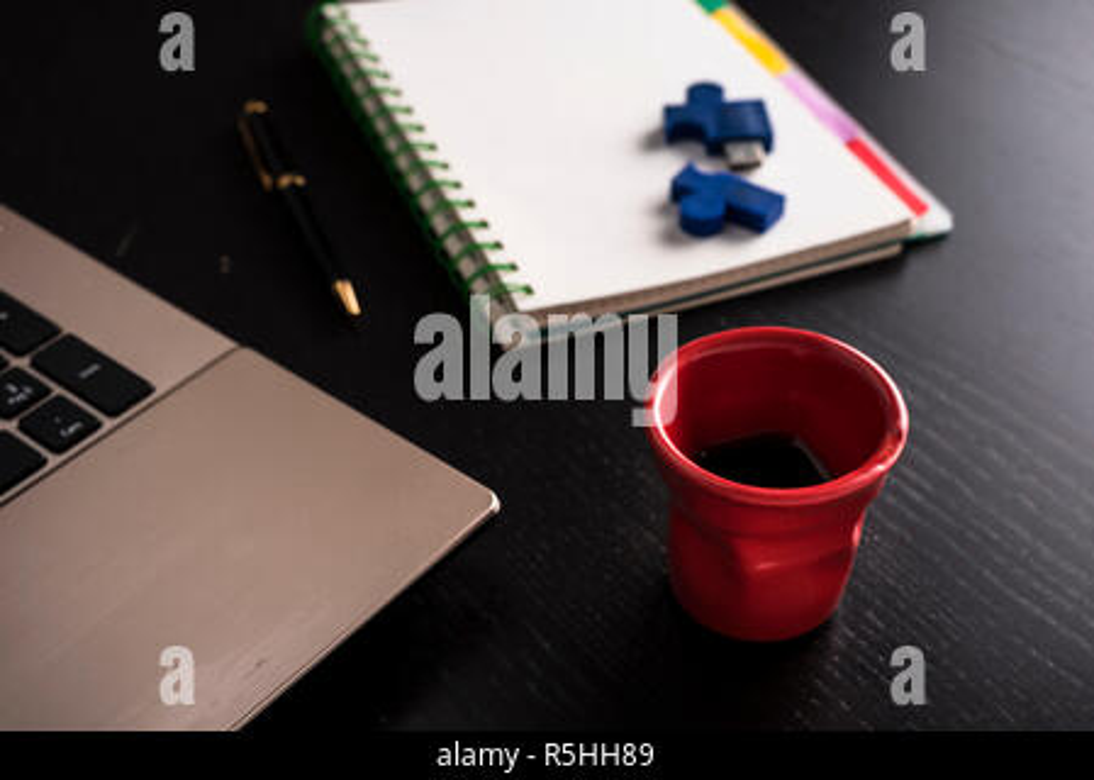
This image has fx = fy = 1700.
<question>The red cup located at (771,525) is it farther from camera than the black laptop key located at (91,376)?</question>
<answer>no</answer>
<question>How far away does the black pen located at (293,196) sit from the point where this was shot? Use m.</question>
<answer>The camera is 0.609 m from the black pen located at (293,196).</answer>
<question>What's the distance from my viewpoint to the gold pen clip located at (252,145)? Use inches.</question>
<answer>It's about 25.1 in away.</answer>
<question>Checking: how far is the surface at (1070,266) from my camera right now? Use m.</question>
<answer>The surface at (1070,266) sits about 0.578 m away.</answer>
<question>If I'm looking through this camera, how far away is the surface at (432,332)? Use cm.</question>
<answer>Estimated at 56.7 cm.</answer>
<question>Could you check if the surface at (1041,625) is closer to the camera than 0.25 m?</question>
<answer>no</answer>
